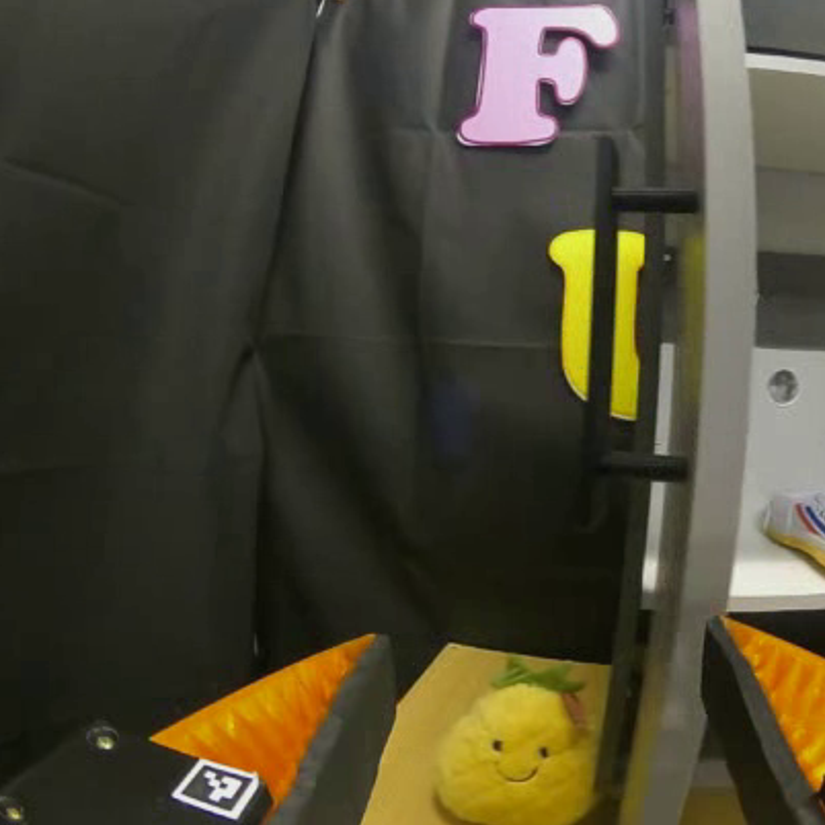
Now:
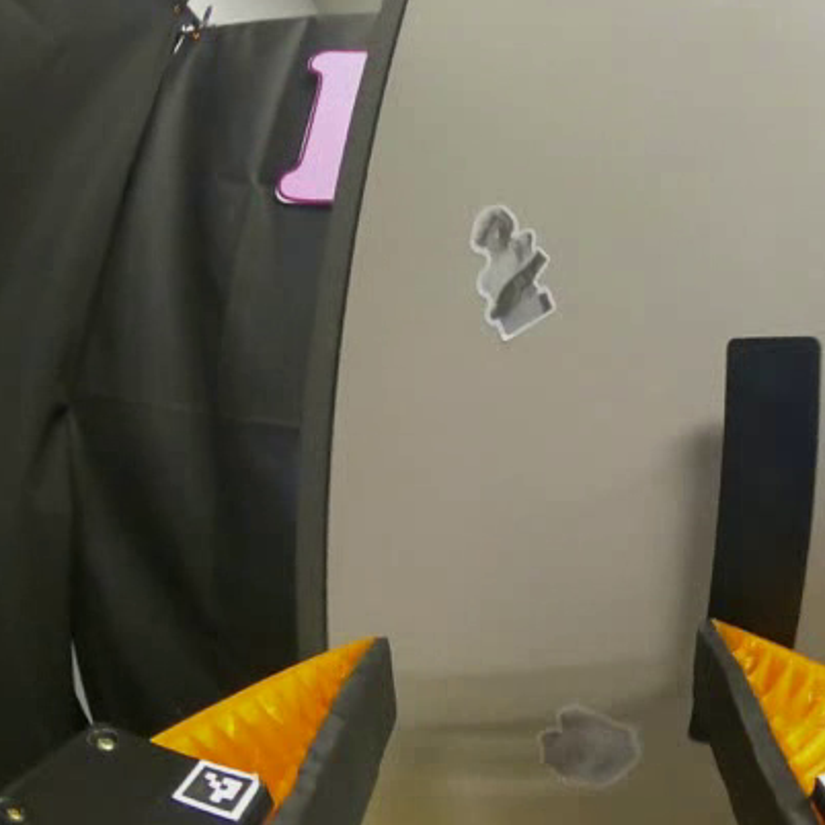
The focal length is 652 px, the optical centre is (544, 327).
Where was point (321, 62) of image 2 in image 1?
[482, 17]
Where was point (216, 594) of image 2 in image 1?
[416, 513]
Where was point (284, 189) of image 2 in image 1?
[466, 134]
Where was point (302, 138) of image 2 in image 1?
[476, 86]
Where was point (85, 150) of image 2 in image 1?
[250, 109]
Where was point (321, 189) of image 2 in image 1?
[511, 132]
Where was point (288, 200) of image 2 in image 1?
[472, 143]
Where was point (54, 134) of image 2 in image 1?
[219, 95]
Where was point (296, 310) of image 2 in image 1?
[488, 245]
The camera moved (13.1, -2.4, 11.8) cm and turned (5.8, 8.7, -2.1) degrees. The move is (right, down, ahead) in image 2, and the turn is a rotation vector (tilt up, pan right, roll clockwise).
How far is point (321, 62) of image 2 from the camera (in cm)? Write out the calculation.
Match in image 1: (482, 17)
Lens distortion: too large to triangulate
Depth by eye ≈ 111.2 cm
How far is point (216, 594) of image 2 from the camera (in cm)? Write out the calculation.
Match in image 1: (416, 513)
Lens distortion: too large to triangulate
Depth by eye ≈ 86.8 cm
